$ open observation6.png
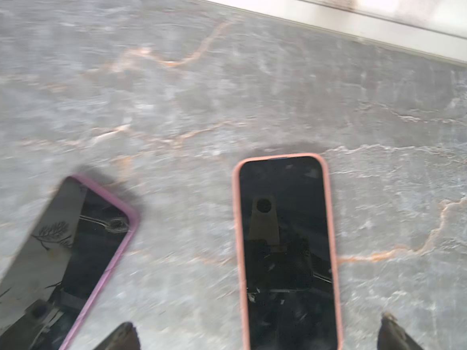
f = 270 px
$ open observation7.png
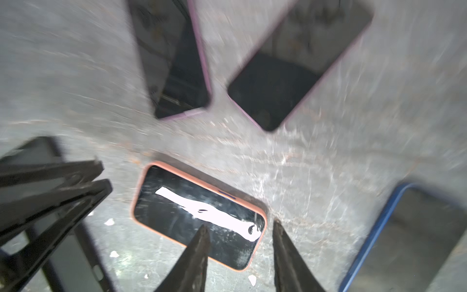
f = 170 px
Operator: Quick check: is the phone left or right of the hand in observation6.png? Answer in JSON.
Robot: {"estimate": "left"}
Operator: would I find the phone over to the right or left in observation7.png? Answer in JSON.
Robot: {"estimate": "right"}
